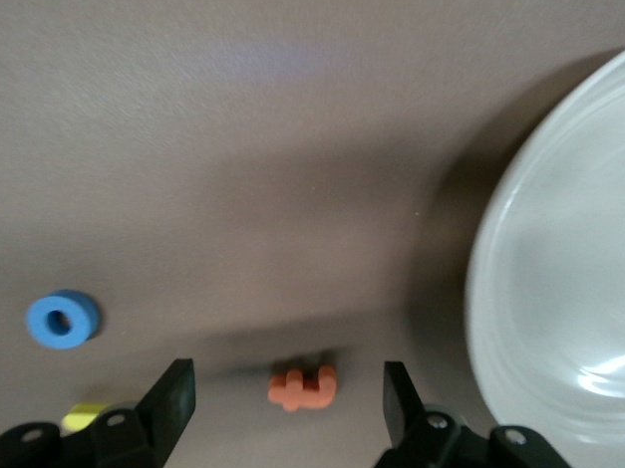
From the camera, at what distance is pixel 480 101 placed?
149mm

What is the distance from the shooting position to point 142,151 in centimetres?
15.1

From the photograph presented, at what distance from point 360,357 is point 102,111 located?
0.149 metres

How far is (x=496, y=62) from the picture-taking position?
0.145 meters

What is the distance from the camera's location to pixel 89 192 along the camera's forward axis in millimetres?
154

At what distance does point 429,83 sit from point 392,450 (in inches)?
4.95

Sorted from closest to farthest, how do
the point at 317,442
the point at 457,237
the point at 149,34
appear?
the point at 149,34 < the point at 457,237 < the point at 317,442

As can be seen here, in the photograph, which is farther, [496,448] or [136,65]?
[136,65]

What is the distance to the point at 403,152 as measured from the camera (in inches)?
6.03

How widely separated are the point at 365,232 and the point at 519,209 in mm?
63

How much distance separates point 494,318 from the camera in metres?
0.164

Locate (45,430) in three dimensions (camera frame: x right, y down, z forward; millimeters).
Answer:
(-73, 54, 106)

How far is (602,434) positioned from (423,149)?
0.162 metres

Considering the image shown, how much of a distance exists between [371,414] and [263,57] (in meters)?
0.166

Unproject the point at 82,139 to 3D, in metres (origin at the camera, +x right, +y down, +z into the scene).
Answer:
(-0.089, -0.036, 0.149)

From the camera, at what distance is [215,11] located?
0.456 ft

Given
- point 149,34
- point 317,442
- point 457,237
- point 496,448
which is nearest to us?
point 496,448

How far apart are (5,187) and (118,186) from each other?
44mm

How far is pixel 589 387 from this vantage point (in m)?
0.179

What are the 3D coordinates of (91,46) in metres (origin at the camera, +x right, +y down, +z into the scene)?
(-0.081, -0.069, 0.141)

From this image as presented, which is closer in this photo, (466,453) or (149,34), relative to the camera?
(466,453)

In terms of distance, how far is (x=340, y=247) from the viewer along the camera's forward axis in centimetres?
16.3
